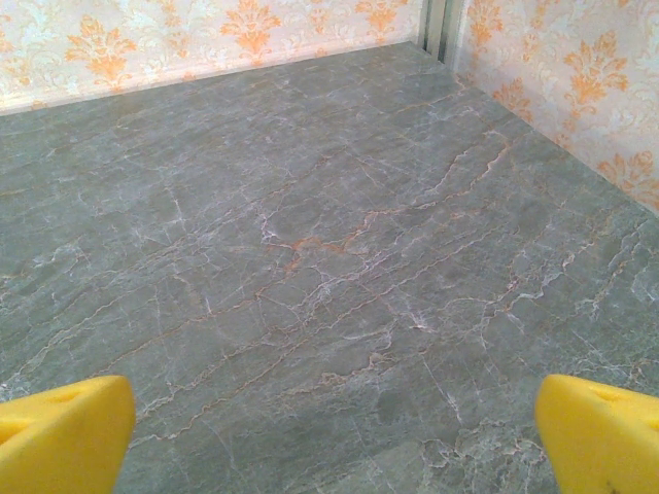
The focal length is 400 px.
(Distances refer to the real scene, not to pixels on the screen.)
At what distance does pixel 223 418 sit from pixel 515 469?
0.115 m

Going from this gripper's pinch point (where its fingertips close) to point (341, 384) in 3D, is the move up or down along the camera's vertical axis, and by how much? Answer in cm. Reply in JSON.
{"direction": "down", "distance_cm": 2.6}

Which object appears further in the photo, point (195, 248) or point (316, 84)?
point (316, 84)

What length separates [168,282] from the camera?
0.715 ft

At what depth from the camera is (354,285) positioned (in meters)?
0.212

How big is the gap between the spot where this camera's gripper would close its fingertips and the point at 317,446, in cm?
7.8

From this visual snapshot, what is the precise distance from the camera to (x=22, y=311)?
0.208m

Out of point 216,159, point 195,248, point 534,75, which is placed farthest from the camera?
point 534,75

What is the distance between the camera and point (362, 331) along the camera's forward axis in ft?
0.630

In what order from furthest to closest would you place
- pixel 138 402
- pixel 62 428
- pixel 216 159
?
pixel 216 159 > pixel 138 402 > pixel 62 428

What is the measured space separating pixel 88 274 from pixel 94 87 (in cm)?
25.1

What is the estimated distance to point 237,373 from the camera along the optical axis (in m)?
0.180

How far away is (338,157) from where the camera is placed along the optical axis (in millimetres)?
295

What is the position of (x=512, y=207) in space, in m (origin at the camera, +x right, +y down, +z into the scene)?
(0.111, -0.023, 0.250)

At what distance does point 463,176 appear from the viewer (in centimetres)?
27.3

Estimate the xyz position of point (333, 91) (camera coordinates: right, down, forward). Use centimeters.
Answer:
(-0.1, -14.1, 37.1)

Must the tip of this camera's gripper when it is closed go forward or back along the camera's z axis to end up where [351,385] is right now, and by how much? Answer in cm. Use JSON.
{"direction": "forward", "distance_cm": 8.0}

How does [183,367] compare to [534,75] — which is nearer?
[183,367]

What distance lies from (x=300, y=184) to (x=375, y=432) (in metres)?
0.167

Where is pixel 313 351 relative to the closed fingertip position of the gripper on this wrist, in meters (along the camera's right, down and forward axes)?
(-0.010, 0.015, 0.093)

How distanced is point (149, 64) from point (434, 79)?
0.906ft

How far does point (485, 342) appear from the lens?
0.186 metres

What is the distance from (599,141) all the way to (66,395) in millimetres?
376

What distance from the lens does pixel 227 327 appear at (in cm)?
19.6

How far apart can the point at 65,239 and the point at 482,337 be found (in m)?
0.246

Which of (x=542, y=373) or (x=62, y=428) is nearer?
(x=62, y=428)

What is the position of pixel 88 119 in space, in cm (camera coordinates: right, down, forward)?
(-21.6, -10.9, 35.1)
